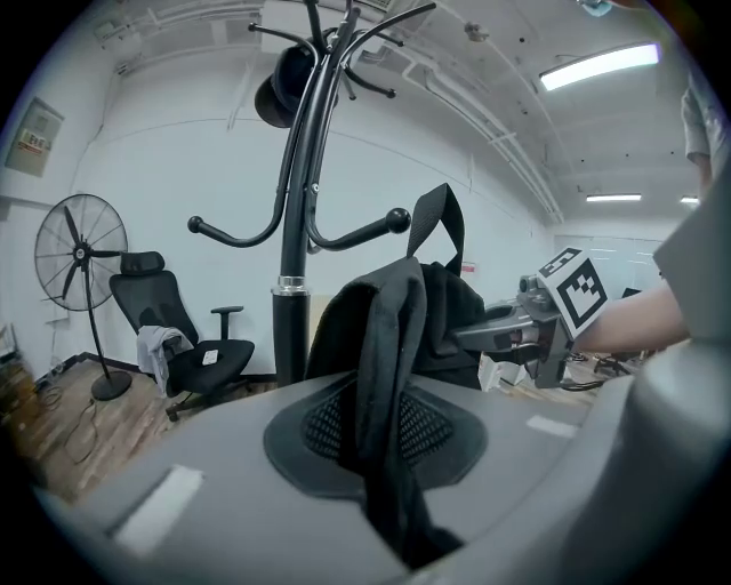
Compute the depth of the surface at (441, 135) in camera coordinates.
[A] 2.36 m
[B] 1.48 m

[B] 1.48 m

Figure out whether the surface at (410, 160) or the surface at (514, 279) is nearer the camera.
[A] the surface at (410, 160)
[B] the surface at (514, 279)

[A] the surface at (410, 160)

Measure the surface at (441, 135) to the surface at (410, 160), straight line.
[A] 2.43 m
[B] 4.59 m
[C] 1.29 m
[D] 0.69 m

[D] 0.69 m

